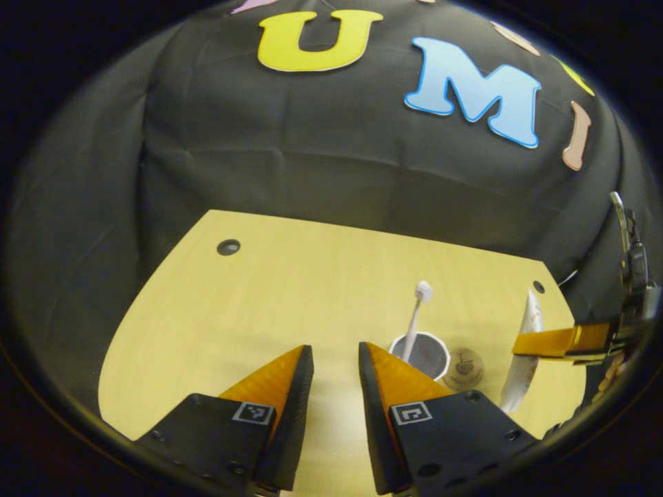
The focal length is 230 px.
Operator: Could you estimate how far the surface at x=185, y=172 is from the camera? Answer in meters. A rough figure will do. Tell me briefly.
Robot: The camera sees the surface at x=185, y=172 at a depth of 0.61 meters.
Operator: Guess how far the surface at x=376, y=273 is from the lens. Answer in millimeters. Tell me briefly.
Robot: The surface at x=376, y=273 lies at roughly 440 millimeters from the camera.
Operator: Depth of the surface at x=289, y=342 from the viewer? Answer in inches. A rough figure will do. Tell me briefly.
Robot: The surface at x=289, y=342 sits 12 inches from the camera.
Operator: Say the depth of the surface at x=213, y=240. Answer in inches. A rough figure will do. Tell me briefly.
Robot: The surface at x=213, y=240 appears at a camera distance of 19 inches.
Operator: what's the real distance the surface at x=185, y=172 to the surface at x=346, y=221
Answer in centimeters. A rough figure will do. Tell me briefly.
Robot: The distance from the surface at x=185, y=172 to the surface at x=346, y=221 is 60 centimeters.
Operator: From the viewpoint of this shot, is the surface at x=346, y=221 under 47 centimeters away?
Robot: No.
